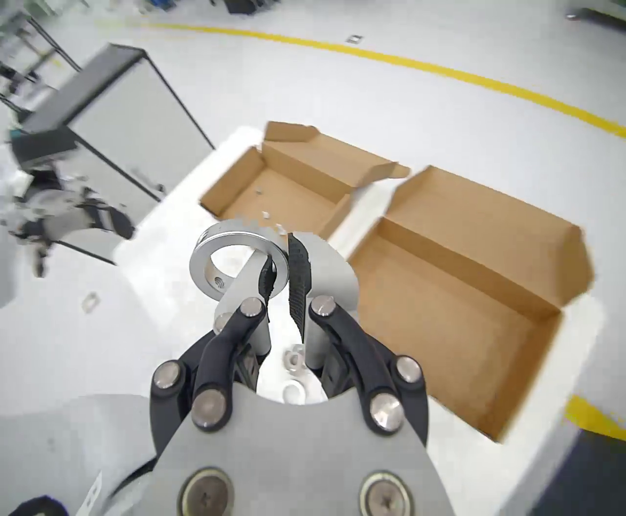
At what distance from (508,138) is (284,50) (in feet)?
6.989

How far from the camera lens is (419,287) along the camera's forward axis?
44.0 cm

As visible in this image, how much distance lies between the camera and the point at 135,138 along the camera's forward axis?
0.853 meters

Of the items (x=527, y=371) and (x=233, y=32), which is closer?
(x=527, y=371)

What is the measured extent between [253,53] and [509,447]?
126.63 inches

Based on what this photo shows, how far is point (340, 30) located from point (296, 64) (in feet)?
1.849

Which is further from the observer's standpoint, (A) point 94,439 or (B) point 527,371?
(A) point 94,439

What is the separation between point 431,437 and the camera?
0.345 meters

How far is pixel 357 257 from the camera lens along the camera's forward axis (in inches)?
18.09

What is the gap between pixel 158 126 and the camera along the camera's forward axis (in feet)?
2.932

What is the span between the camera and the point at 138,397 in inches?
20.57

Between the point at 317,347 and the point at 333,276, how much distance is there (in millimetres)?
28

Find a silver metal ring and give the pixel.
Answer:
(234, 261)

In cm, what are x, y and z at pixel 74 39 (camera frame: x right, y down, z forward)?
(-378.0, -360.7, 355.5)

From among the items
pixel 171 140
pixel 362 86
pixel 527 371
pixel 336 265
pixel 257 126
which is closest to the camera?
pixel 336 265

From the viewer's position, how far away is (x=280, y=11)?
8.457ft

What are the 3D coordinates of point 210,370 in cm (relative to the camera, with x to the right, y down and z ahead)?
(-2.5, 3.4, 6.6)

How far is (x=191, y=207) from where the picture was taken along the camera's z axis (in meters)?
0.696
